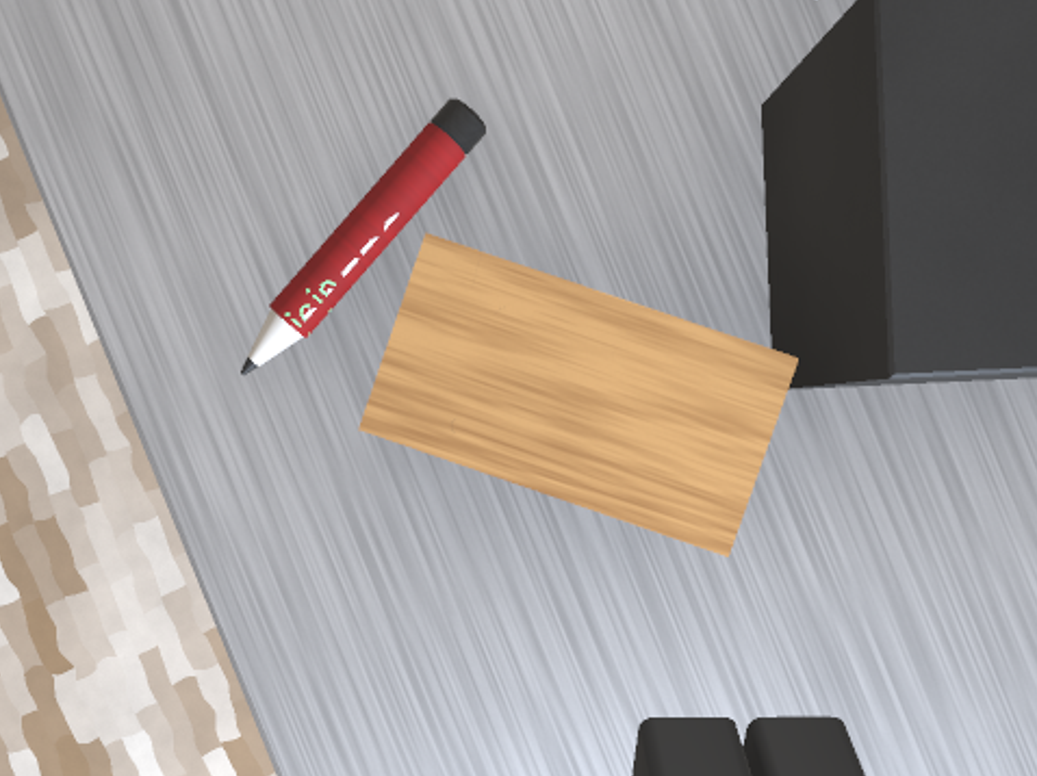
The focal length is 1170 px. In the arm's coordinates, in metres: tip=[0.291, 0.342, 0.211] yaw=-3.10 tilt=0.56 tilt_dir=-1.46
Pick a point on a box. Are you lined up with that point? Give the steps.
Box: pixel (946, 185)
Where the gripper would land: (574, 551)
Gap right in the image: about 0.062 m
Gap up in the image: about 0.078 m
Image right, in the arm's axes = (cos(yaw), sin(yaw)) = (cos(-3.10), sin(-3.10)) = (-0.999, -0.042)
Image up, in the arm's axes = (-sin(yaw), cos(yaw)) = (0.042, -0.999)
Move = gap right * image right + gap up * image up = 0.062 * (-0.999, -0.042) + 0.078 * (0.042, -0.999) = (-0.059, -0.081) m
Goal = tip + move = (0.291, 0.342) + (-0.059, -0.081) = (0.232, 0.261) m
Distance to move = sqrt((-0.059)^2 + (-0.081)^2) = 0.100 m
Lined up (within 0.02 m)? 0.100 >= 0.02, so no
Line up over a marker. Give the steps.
Marker: pixel (367, 230)
Where the gripper would land: (574, 551)
Gap right in the image: about -0.053 m
Gap up in the image: about 0.083 m
Image right, in the arm's axes = (cos(yaw), sin(yaw)) = (cos(-3.10), sin(-3.10)) = (-0.999, -0.042)
Image up, in the arm's axes = (-sin(yaw), cos(yaw)) = (0.042, -0.999)
Move = gap right * image right + gap up * image up = -0.053 * (-0.999, -0.042) + 0.083 * (0.042, -0.999) = (0.056, -0.081) m
Goal = tip + move = (0.291, 0.342) + (0.056, -0.081) = (0.347, 0.261) m
Distance to move = sqrt(0.056^2 + (-0.081)^2) = 0.098 m
Lined up already (within 0.02 m)? 0.098 >= 0.02, so no
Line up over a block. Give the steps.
Block: pixel (578, 395)
Where the gripper would land: (574, 551)
Gap right in the image: about -0.003 m
Gap up in the image: about 0.040 m
Image right, in the arm's axes = (cos(yaw), sin(yaw)) = (cos(-3.10), sin(-3.10)) = (-0.999, -0.042)
Image up, in the arm's axes = (-sin(yaw), cos(yaw)) = (0.042, -0.999)
Move = gap right * image right + gap up * image up = -0.003 * (-0.999, -0.042) + 0.040 * (0.042, -0.999) = (0.005, -0.040) m
Goal = tip + move = (0.291, 0.342) + (0.005, -0.040) = (0.296, 0.302) m
Distance to move = sqrt(0.005^2 + (-0.040)^2) = 0.040 m
Lined up already (within 0.02 m)? 0.040 >= 0.02, so no
